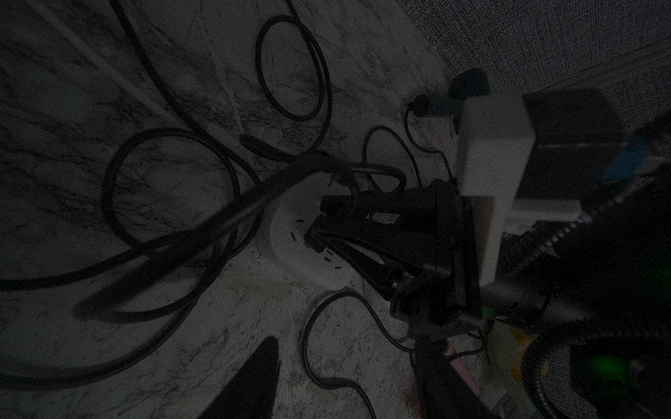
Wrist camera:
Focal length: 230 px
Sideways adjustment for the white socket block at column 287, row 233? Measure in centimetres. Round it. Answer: Left: 4 cm.
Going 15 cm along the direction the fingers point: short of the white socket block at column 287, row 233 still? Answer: No.
